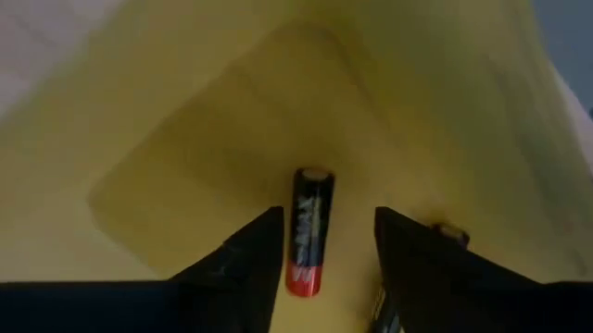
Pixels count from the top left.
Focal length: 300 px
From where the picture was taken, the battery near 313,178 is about 11cm away.
